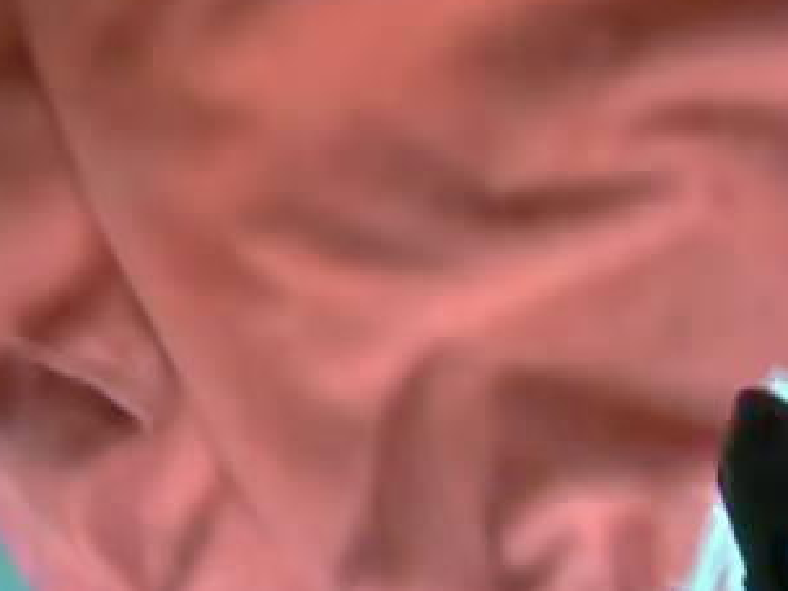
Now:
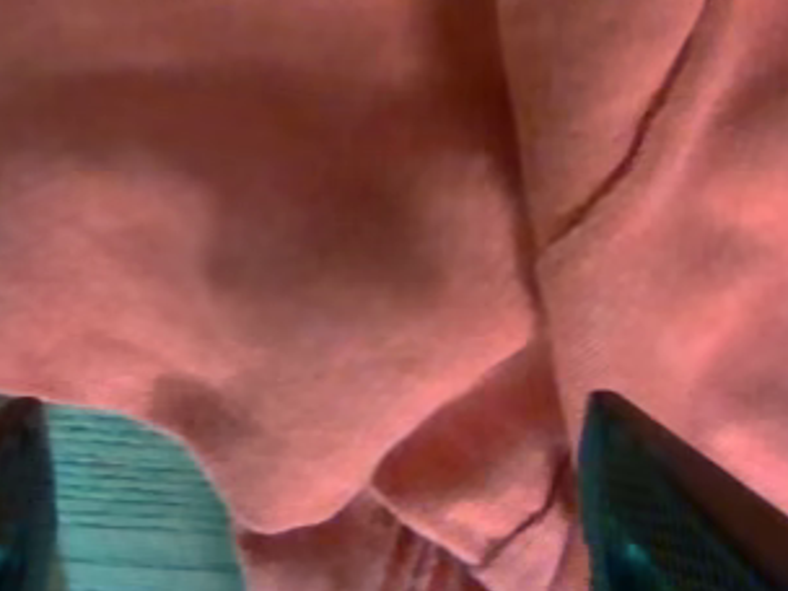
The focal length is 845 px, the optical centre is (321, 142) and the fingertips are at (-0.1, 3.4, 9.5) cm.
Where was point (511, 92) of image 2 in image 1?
[27, 41]
